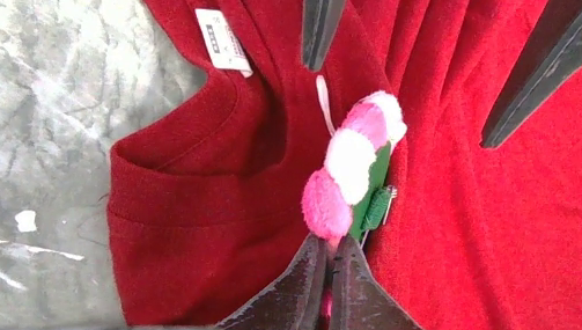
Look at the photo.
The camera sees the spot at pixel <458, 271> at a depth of 258 mm.
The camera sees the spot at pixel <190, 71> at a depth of 208 mm.
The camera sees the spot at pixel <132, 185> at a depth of 182 mm.
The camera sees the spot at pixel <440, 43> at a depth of 233 mm.
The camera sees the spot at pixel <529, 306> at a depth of 283 mm.
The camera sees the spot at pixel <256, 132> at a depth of 204 mm.
